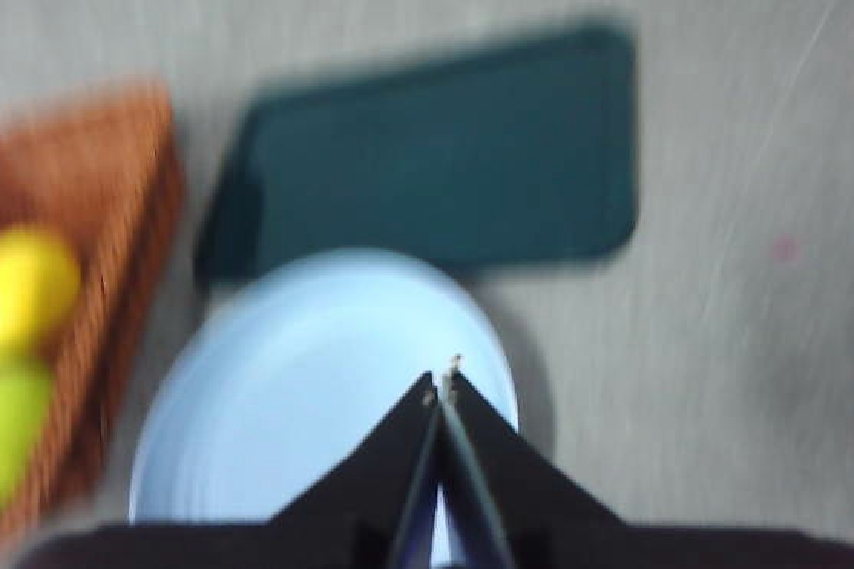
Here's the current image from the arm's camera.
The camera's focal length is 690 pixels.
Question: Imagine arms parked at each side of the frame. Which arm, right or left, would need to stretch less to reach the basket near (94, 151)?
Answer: Left

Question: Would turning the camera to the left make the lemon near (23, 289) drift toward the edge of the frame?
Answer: No

